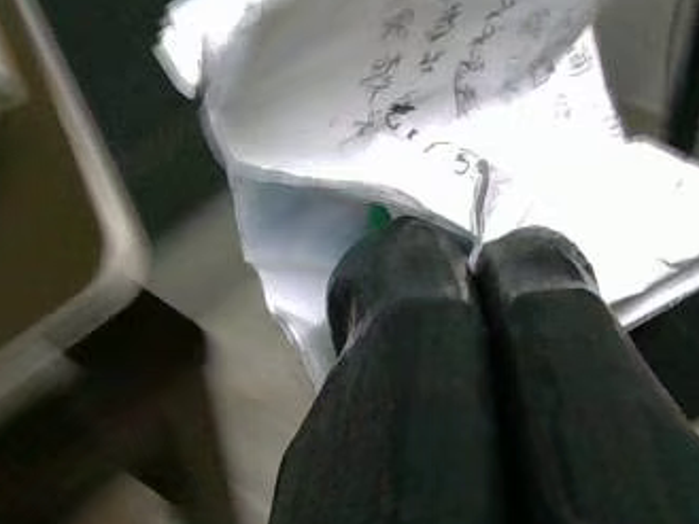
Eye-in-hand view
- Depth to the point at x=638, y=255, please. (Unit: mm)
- Estimated at 126 millimetres.
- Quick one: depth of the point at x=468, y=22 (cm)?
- Depth: 11.8 centimetres.
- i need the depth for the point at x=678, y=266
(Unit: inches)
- I'd estimate 5.0 inches.
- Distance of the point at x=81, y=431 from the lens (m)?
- Somewhere near 0.460 metres.
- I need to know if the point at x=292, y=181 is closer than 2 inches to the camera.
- No.
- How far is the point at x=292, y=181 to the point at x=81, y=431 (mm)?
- 386 millimetres or so.
